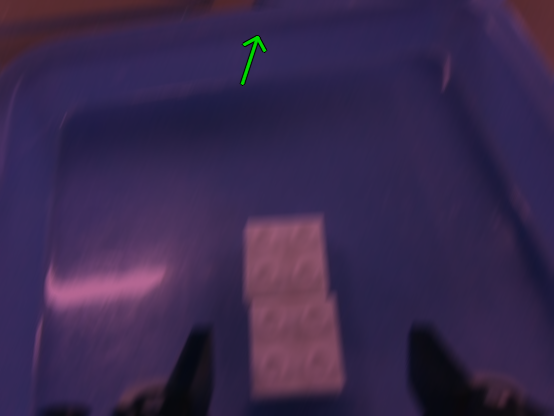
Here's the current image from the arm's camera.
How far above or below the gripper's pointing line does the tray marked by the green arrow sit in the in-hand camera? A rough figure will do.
Up 129 mm.
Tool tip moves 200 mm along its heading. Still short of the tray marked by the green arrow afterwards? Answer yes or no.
No.
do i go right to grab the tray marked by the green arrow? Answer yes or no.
No.
